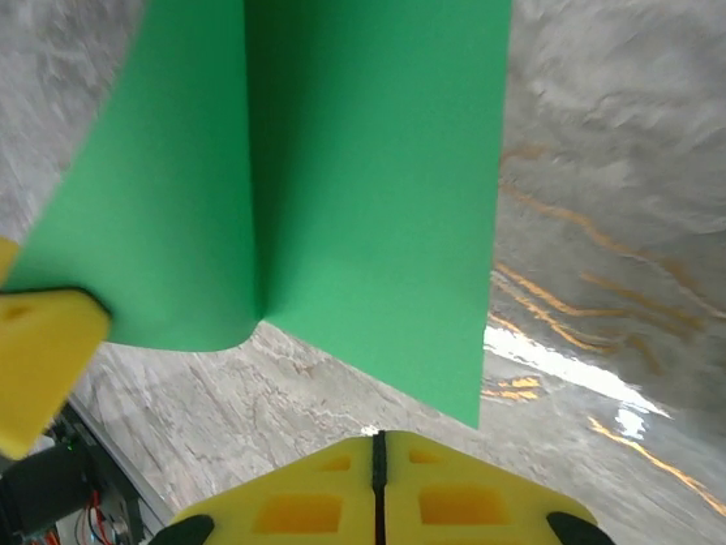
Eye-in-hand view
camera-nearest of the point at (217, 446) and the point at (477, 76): The point at (477, 76)
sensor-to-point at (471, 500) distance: 0.07m
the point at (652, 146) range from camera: 0.09m
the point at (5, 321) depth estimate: 0.12m
